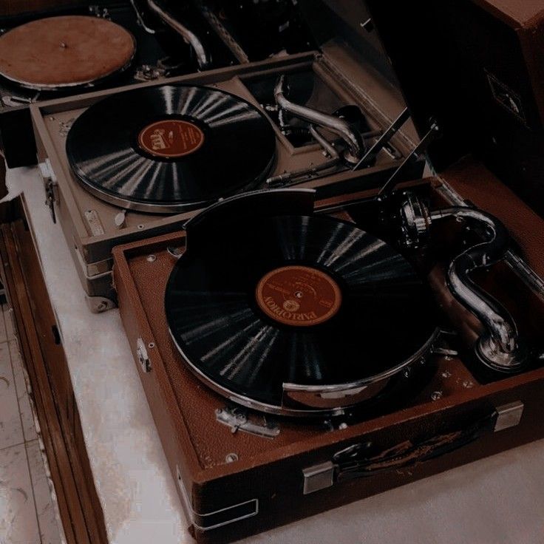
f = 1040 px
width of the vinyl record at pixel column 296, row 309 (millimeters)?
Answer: about 246 mm
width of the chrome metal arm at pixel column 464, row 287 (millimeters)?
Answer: about 65 mm
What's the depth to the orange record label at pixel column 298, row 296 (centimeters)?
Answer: about 98.2 cm
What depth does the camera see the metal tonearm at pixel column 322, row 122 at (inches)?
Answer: about 47.0 in
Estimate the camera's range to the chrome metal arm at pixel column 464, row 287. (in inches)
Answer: about 39.0 in
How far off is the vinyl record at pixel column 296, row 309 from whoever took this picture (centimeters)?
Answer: about 96.8 cm
